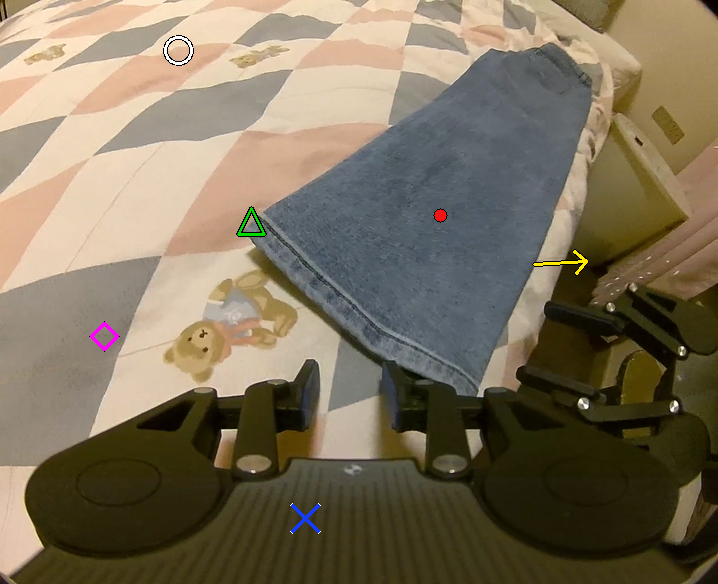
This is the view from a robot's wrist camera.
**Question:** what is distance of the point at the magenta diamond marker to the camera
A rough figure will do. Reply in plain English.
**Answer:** About 151 millimeters.

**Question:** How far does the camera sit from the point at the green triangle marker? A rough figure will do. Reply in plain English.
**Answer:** The point at the green triangle marker sits about 213 millimeters away.

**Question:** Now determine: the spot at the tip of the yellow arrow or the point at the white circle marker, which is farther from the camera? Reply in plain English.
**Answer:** The spot at the tip of the yellow arrow.

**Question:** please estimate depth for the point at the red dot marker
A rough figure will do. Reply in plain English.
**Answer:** Around 249 millimeters.

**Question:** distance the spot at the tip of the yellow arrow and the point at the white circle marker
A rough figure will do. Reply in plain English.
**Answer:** Around 1524 millimeters, point to point.

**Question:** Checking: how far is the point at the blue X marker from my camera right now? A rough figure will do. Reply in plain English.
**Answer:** Somewhere near 47 millimeters.

